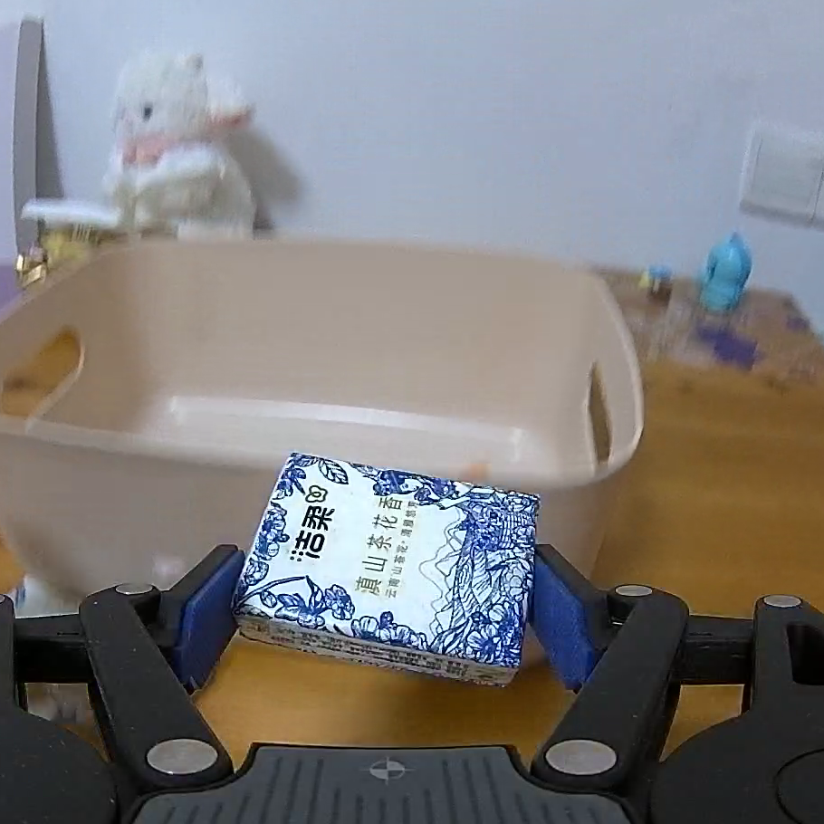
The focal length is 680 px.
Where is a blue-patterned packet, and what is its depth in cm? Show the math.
Position in the image: (382, 567)
Endpoints: (251, 543), (529, 592)
Span in the image = sqrt((529 - 251)**2 + (592 - 543)**2) = 282 px
Real span ~ 5.4 cm
Depth = focal length * real span / span in the image = 680 * 5.4 / 282 = 13.0 cm
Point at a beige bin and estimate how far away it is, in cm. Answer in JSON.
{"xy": [221, 359], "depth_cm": 42.4}
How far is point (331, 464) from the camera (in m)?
0.144
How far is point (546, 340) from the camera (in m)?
0.371
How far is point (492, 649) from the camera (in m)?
0.115
